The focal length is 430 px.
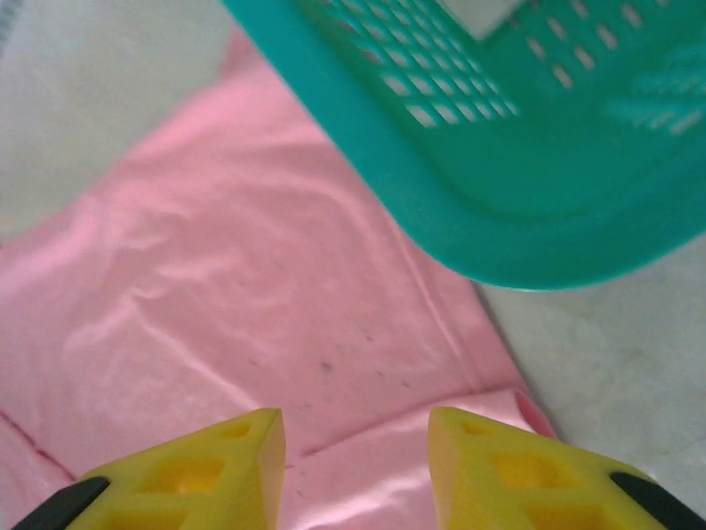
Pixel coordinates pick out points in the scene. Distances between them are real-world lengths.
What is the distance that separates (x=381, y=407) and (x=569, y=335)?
101 mm

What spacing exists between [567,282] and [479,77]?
11.2cm

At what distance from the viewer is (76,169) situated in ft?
1.041

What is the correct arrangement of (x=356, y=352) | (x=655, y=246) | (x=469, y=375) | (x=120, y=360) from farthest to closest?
(x=120, y=360), (x=356, y=352), (x=469, y=375), (x=655, y=246)

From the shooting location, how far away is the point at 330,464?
252mm

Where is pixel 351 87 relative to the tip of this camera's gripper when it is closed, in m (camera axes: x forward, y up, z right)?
(0.001, 0.074, -0.001)

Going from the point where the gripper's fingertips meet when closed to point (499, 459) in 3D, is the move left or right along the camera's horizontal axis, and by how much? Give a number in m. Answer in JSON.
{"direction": "right", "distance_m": 0.023}

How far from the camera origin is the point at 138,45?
26.6 cm

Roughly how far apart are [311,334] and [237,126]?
123 mm

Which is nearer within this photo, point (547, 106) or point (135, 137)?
point (547, 106)

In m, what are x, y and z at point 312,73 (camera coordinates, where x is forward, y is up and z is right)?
(0.097, 0.043, -0.008)

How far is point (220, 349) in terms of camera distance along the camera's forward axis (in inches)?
10.98

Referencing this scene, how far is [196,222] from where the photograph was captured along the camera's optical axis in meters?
0.269

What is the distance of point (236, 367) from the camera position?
27.5 cm

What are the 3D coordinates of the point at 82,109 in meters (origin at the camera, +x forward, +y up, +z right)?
(0.302, 0.110, -0.187)

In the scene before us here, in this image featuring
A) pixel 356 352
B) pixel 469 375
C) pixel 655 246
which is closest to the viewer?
pixel 655 246

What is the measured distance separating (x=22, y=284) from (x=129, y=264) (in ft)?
0.506

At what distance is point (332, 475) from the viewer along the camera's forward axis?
0.830 ft

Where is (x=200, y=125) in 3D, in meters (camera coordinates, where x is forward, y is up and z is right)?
(0.254, 0.083, -0.087)

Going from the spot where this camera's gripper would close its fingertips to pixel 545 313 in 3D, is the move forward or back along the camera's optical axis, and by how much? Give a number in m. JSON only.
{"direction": "forward", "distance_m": 0.091}

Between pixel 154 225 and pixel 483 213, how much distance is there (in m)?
0.253

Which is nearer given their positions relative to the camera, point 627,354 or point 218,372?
point 627,354

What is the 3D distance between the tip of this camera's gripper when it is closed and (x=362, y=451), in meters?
0.162

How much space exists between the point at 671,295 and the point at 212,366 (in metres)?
0.251

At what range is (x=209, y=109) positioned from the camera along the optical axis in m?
0.249

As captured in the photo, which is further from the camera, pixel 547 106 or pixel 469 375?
pixel 469 375

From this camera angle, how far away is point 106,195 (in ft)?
1.003
